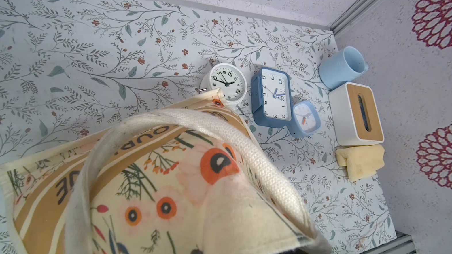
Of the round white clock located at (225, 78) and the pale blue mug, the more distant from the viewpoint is the pale blue mug.
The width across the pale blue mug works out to 9cm.
